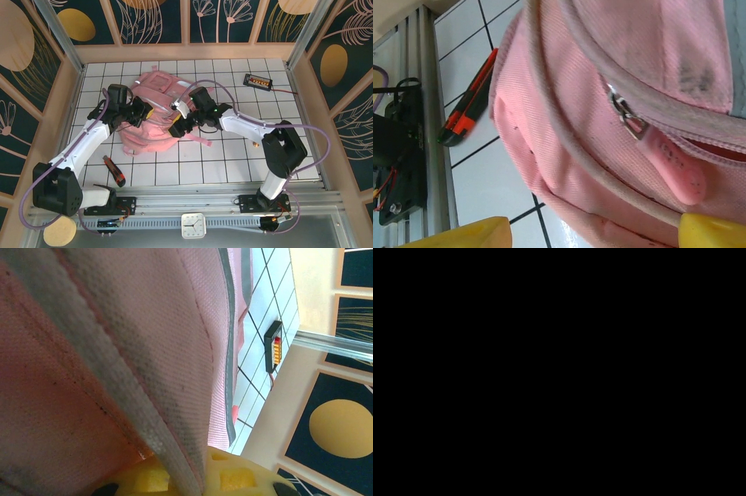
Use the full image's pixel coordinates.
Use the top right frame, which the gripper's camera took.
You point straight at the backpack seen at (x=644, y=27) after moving 0.5 in to the right and 2.5 in up.
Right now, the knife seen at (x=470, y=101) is 11.7 in from the gripper tips.
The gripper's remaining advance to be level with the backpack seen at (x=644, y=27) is 0.3 in.
